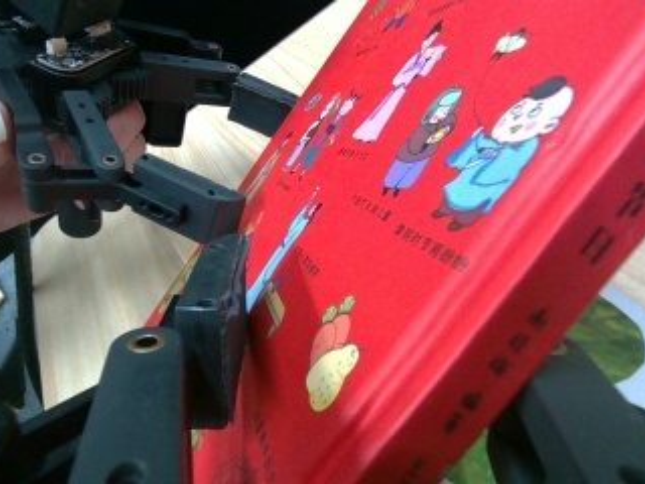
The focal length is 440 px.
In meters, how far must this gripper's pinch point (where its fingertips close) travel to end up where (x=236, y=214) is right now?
0.053

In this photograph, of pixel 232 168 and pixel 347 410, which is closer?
pixel 347 410

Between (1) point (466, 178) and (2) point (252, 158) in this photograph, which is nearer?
(1) point (466, 178)

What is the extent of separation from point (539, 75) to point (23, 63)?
18.4cm

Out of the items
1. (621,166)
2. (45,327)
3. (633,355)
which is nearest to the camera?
(621,166)

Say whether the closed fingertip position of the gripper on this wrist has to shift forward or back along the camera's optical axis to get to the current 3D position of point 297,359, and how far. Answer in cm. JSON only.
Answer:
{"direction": "back", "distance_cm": 3.4}

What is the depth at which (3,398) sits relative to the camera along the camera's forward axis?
1.097 m

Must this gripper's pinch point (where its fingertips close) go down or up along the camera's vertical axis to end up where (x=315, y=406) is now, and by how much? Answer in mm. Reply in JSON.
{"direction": "down", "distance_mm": 19}

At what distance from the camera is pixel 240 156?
304mm

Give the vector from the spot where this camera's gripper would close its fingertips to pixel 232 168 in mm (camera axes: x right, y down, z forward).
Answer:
(-61, -58, 187)

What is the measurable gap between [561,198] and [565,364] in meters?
0.027

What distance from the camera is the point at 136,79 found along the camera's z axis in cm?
19.5

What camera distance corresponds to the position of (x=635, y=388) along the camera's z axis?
13.8cm

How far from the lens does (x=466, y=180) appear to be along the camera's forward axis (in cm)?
6.9

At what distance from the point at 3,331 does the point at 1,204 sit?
1355 mm

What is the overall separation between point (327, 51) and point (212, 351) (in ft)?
1.034

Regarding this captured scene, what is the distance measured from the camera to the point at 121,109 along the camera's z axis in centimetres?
20.4

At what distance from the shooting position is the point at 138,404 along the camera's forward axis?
2.17 inches

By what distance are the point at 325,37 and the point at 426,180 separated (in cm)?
31.7

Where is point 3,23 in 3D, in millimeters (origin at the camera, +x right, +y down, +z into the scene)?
(-131, -90, 167)

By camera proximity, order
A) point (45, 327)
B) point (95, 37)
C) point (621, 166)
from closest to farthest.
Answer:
point (621, 166) → point (95, 37) → point (45, 327)

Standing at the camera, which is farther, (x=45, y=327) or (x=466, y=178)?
(x=45, y=327)

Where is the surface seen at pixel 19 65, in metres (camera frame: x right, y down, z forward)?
(-0.120, -0.070, 0.161)

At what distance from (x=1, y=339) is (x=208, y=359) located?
5.058 feet

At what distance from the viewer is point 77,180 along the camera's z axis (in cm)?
14.3

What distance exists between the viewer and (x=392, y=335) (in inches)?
2.49

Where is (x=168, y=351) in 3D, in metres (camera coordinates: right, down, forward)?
(-0.024, 0.017, 0.066)
